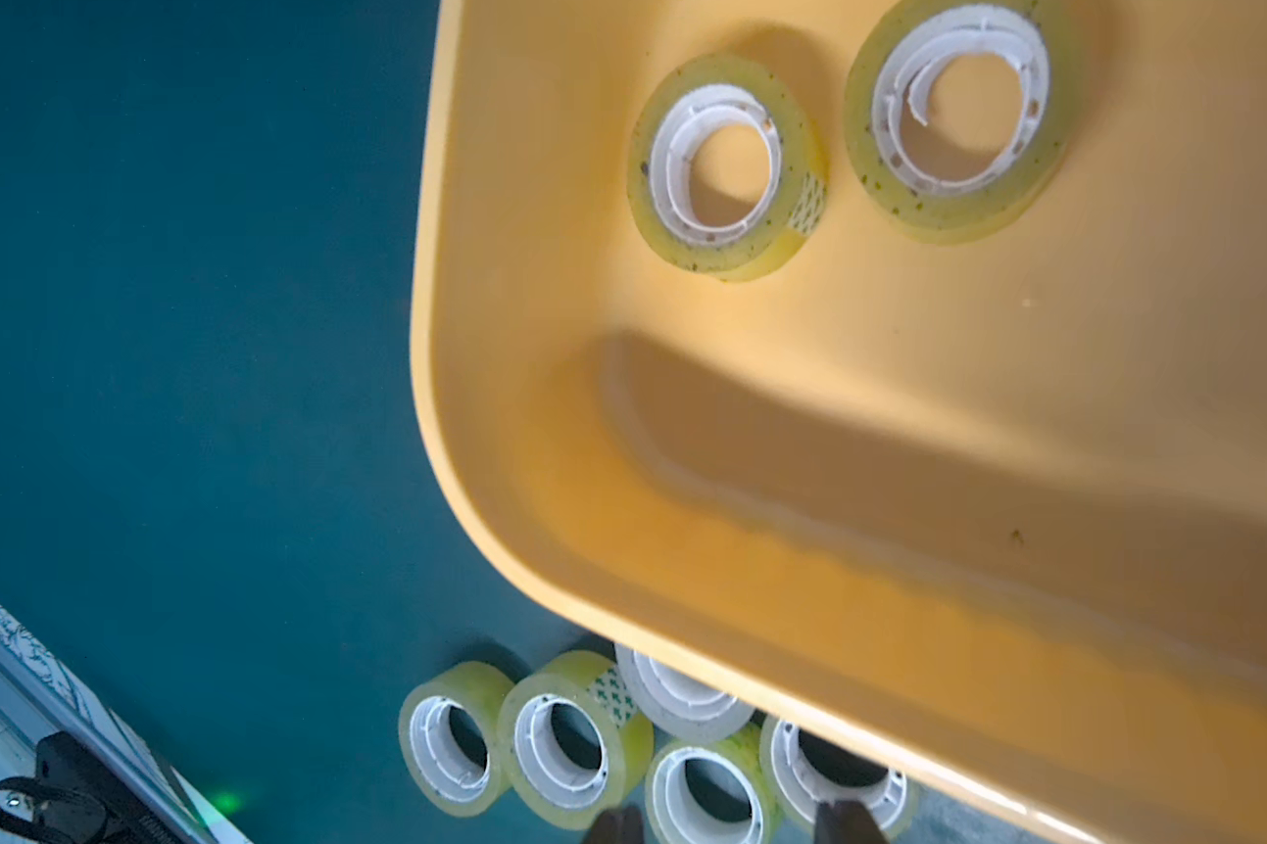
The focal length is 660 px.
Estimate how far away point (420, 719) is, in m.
0.229
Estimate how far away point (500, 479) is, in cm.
14.0
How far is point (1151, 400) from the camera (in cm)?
14.7
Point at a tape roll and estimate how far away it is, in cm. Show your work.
Pixel: (719, 91)
Edge pixels: (632, 140), (825, 195)
Size in pixels = √((825 − 632)² + (195 − 140)²) = 201 px
Real size ≈ 4.9 cm
Depth = focal length × real size ÷ size in pixels = 660 × 4.9 ÷ 201 = 16.1 cm
